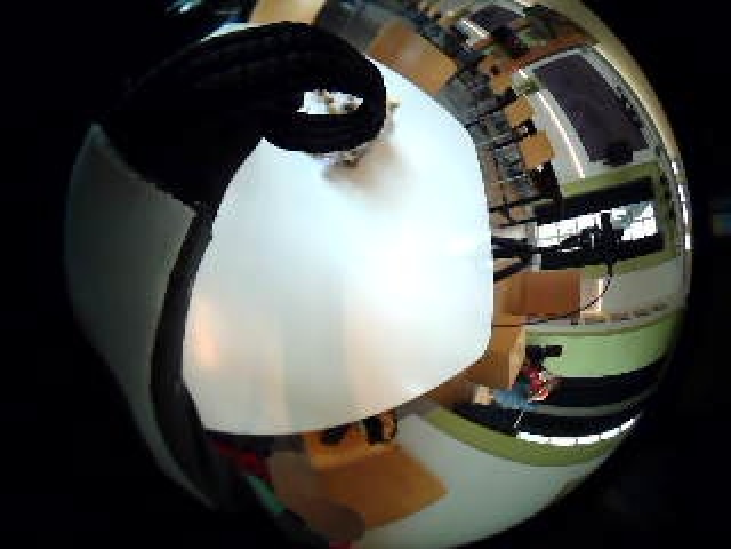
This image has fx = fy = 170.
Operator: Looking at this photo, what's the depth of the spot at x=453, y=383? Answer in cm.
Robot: Close to 122.7 cm.
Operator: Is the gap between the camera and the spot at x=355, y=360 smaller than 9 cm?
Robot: no
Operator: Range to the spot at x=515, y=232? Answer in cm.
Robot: About 216.9 cm from the camera.
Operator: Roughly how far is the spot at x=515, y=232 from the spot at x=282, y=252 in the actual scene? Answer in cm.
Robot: They're about 312.7 cm apart.
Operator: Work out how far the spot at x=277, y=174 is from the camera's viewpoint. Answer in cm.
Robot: It's about 18.4 cm away.
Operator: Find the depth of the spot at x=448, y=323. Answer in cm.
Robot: About 30.9 cm.
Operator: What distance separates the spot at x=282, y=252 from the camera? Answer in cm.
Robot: It's about 18.3 cm away.
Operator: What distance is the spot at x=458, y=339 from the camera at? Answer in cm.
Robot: Approximately 32.3 cm.
